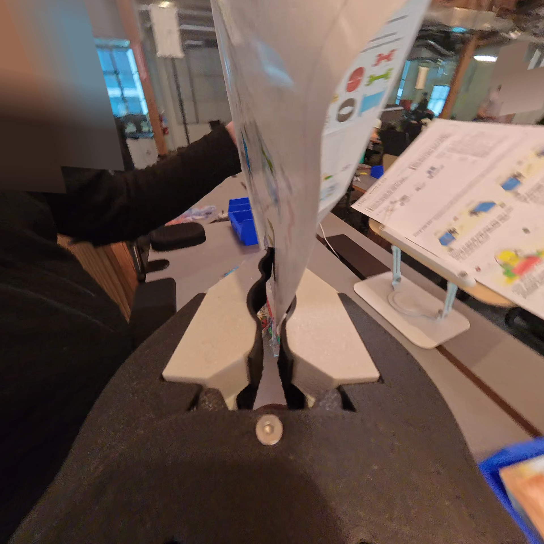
Need depth of pixel x=537, y=344 from the camera. Tell me briefly. -> The camera sees pixel x=537, y=344 at a depth of 115.2 cm.
Tell me the distance from the viewpoint to pixel x=240, y=316. Tell me briefly. -> From the lens, pixel x=240, y=316 is about 8.3 cm away.
Which is nearer in depth, pixel x=20, y=413 or pixel x=506, y=377? Tell me briefly. -> Looking at pixel x=20, y=413 and pixel x=506, y=377, what sits nearer the lens is pixel x=20, y=413.
Determine whether pixel x=418, y=492 or pixel x=484, y=331 is closer to the camera. Tell me briefly. -> Of pixel x=418, y=492 and pixel x=484, y=331, the camera is closer to pixel x=418, y=492.
